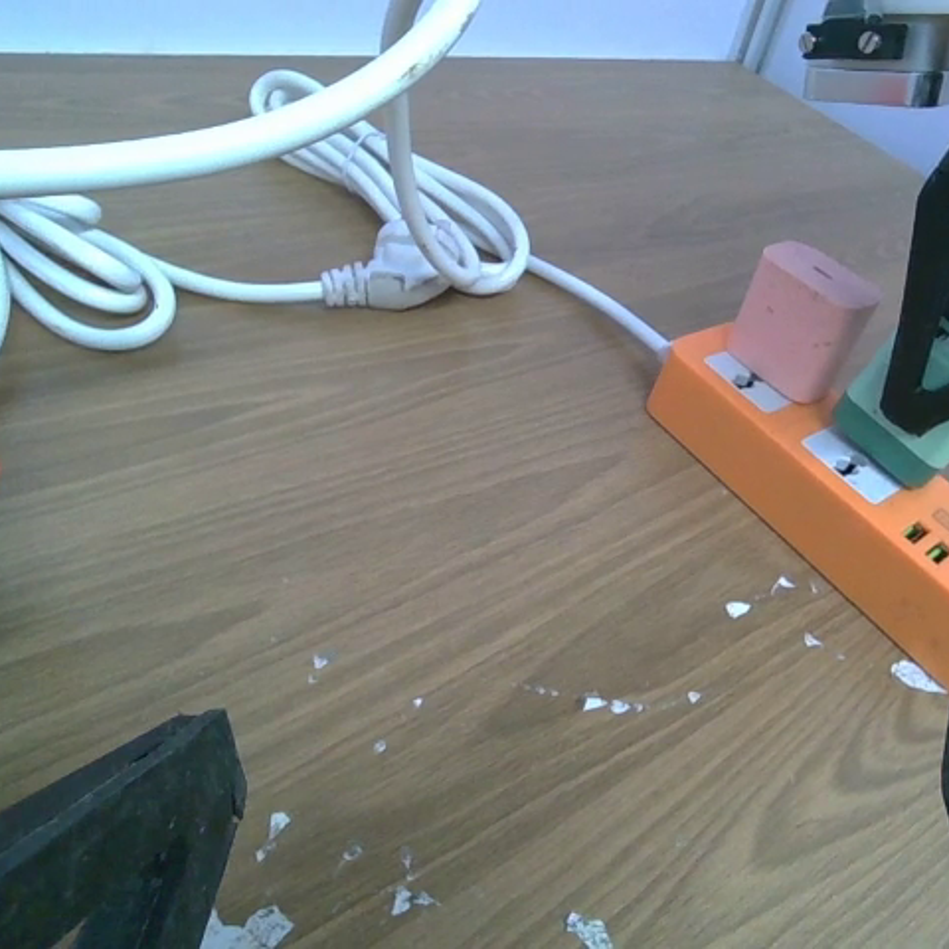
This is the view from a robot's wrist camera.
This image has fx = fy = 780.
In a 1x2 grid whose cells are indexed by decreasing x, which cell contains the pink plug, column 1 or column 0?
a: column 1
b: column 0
b
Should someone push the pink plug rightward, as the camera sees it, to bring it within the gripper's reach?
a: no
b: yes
a
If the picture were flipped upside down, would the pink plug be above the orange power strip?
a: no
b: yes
a
